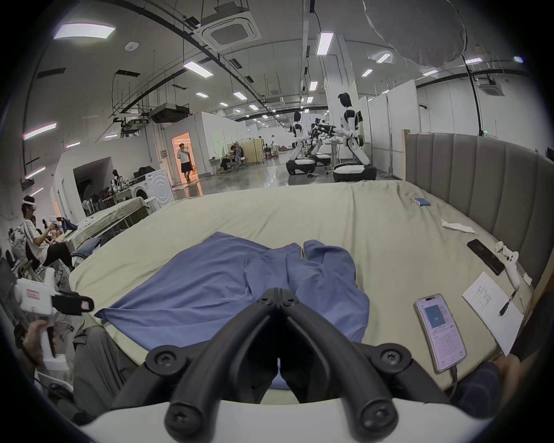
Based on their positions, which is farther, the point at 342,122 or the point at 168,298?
the point at 342,122

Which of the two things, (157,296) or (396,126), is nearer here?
(157,296)

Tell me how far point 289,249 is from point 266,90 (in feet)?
30.508

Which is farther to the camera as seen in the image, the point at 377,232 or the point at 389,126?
the point at 389,126

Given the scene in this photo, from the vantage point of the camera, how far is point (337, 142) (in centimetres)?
338.5

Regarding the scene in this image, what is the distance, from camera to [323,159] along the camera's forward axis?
462.8 centimetres

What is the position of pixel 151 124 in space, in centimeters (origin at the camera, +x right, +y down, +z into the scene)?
(-582.1, -451.9, 524.3)

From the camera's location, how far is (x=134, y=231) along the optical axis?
78.8 centimetres

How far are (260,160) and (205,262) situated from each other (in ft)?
25.463

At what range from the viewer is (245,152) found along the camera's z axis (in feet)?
24.155

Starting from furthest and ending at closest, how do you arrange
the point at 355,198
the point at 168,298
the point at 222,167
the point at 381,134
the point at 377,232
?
the point at 222,167 > the point at 381,134 > the point at 355,198 > the point at 377,232 > the point at 168,298

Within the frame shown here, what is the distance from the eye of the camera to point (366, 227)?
0.483 meters

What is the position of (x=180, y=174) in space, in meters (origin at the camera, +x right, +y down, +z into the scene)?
(-4.756, -2.367, 7.026)

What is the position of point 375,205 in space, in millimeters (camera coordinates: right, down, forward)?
(428, -73, 631)

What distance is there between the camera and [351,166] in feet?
7.671

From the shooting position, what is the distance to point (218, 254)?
452mm

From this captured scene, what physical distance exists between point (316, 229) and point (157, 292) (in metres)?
0.499

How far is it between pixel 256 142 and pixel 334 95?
411.2 cm

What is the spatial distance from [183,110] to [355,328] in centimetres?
843.4

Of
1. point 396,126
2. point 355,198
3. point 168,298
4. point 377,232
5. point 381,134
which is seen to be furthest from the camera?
point 381,134

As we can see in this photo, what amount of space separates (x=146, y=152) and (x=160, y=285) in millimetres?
8597

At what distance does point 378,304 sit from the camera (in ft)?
0.784

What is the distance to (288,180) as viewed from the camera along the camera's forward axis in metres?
3.661
